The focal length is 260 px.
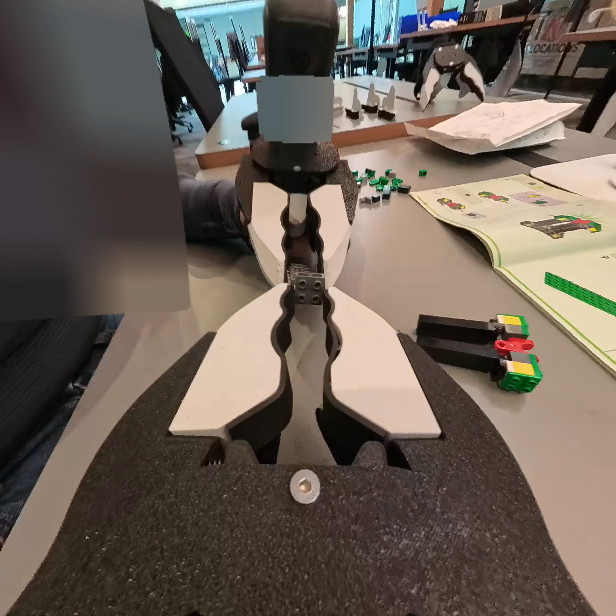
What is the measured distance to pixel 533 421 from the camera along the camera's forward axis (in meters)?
0.151

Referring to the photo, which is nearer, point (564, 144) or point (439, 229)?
point (439, 229)

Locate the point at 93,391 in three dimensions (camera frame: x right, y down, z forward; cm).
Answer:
(-16.4, 6.4, 19.7)

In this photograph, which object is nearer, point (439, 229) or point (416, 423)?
point (416, 423)

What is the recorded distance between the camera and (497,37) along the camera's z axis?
2.335 meters

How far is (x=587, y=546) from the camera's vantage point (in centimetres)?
11.4

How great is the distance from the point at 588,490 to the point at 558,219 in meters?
0.256

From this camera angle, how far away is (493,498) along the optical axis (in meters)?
0.051

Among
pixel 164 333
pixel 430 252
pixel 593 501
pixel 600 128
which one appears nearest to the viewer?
pixel 593 501

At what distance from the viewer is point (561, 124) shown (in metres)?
0.437

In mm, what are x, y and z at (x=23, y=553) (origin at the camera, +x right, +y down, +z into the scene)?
(-146, 126, 133)

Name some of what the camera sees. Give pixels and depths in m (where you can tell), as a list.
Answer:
- small brick (308,291): 0.141 m
- assembly (297,267)
- open instruction booklet (533,240): 0.247 m

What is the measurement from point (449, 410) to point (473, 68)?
2.880 ft

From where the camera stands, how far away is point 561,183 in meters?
0.347

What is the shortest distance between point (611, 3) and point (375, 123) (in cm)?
35.3

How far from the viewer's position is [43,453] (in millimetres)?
205

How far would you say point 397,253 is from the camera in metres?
0.282

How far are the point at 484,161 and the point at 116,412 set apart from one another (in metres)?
0.596
